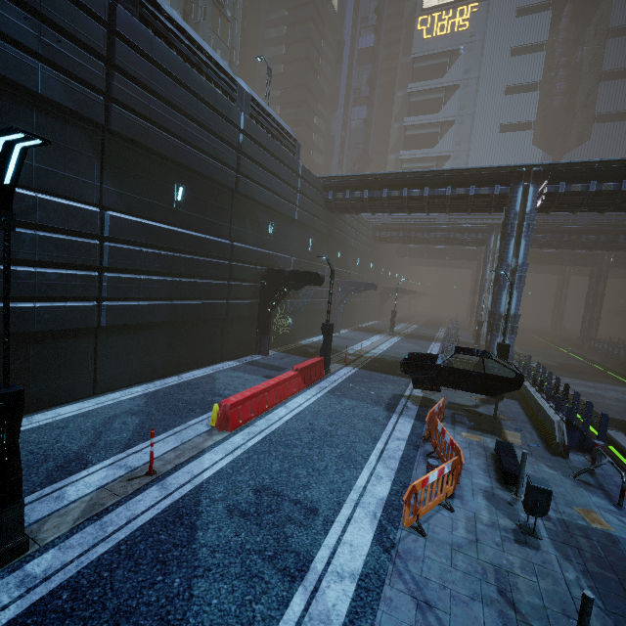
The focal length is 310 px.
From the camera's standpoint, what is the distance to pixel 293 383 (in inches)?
472

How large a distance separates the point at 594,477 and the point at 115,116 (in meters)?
16.8

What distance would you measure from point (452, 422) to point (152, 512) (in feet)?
30.8

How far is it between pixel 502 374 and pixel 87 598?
37.9 ft

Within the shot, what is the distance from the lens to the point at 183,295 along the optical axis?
1268cm

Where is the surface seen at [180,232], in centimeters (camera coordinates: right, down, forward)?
(-515, -313, 1216)

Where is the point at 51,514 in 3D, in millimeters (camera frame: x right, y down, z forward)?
(-4474, 3437, 5352)

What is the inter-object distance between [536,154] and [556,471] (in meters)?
59.7

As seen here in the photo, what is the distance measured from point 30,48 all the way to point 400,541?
44.1ft

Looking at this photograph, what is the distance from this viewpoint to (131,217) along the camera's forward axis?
10.4 m

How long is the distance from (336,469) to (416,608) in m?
3.22

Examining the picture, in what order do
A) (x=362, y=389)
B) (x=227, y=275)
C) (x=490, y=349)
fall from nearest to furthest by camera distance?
(x=362, y=389), (x=227, y=275), (x=490, y=349)

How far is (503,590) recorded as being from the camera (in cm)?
471

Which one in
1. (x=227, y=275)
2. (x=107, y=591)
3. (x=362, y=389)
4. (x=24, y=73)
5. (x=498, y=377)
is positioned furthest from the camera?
(x=227, y=275)

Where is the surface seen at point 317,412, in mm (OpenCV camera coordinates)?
(149, 3370, 10625)

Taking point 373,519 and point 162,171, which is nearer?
point 373,519

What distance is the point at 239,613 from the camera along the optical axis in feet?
13.2

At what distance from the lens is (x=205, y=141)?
12.7m

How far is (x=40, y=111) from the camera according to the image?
8.02 meters

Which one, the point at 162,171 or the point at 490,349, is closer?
the point at 162,171

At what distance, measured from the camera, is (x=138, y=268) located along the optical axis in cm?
1076

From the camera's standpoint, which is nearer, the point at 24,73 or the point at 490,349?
the point at 24,73

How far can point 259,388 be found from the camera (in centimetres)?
1003
